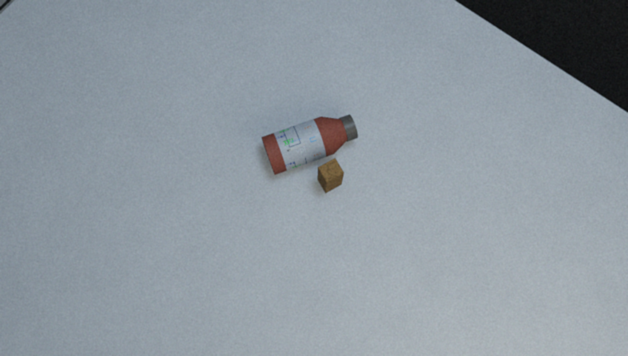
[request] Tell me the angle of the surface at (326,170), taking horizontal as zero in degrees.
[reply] 0
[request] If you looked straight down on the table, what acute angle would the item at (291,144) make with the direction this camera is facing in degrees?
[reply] 70
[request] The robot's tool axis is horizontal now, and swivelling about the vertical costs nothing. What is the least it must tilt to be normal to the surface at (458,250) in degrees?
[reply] 90
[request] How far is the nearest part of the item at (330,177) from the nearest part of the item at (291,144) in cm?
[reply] 1.4
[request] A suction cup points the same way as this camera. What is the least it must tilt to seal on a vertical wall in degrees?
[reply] 75
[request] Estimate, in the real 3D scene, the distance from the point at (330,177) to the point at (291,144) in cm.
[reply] 6.1
